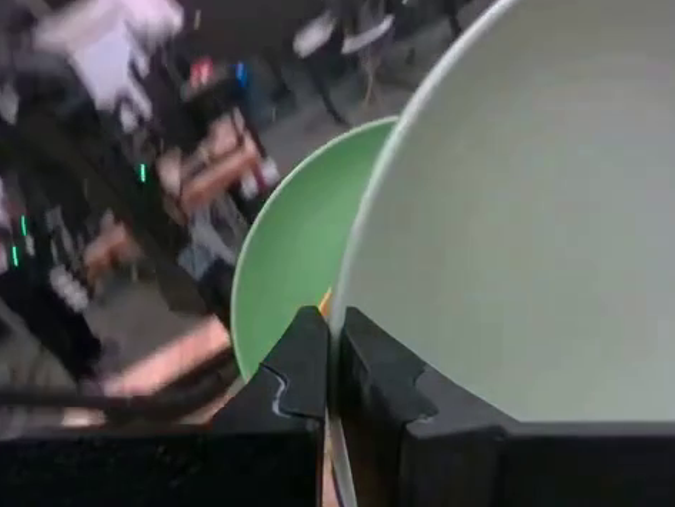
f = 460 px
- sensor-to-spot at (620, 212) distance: 14.3 centimeters
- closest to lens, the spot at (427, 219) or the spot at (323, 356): The spot at (323, 356)
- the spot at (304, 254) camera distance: 30.3 centimeters
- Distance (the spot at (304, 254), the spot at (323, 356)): 22.4 centimeters
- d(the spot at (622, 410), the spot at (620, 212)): 6.1 centimeters
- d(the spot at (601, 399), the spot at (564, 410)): 1.4 centimeters
